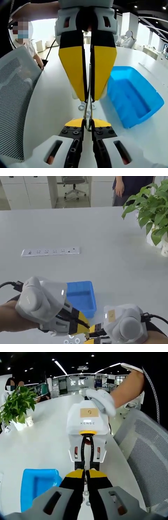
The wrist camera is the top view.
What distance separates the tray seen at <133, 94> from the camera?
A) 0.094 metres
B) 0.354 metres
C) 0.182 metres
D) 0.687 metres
C
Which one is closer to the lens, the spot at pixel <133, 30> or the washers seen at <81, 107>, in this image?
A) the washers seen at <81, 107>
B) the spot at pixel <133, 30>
A
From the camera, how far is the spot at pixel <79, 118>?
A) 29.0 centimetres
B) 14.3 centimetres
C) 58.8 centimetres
B
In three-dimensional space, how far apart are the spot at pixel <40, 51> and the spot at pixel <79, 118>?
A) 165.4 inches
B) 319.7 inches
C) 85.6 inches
A
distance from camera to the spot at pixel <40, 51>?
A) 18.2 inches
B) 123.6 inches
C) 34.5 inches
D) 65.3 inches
B
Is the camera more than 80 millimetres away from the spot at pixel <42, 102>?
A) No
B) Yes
B
